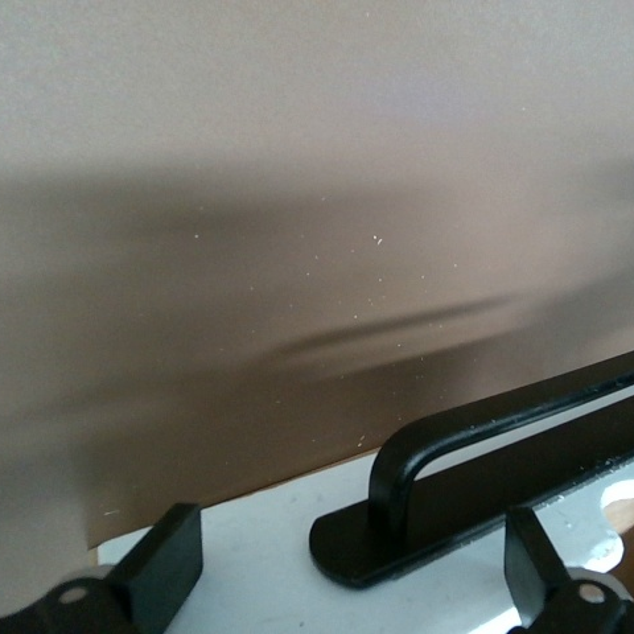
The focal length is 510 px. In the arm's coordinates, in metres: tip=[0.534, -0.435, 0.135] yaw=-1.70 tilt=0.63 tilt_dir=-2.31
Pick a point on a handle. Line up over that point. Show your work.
Handle: pixel (432, 436)
Where the gripper would land: (356, 516)
Gap right in the image ≈ 0.026 m
Gap up in the image ≈ 0.024 m
Image right, in the arm's axes = (cos(yaw), sin(yaw)) = (cos(-1.70), sin(-1.70)) = (-0.129, -0.992)
Image up, in the arm's axes = (-sin(yaw), cos(yaw)) = (0.992, -0.129)
Move = gap right × image right + gap up × image up = 0.026 × (-0.129, -0.992) + 0.024 × (0.992, -0.129) = (0.020, -0.029) m
New position = tip + move = (0.534, -0.435) + (0.020, -0.029) = (0.554, -0.464) m
Distance to move = √(0.020² + (-0.029)²) = 0.035 m
Lined up to begin with (within 0.02 m)? 0.035 ≥ 0.02, so no
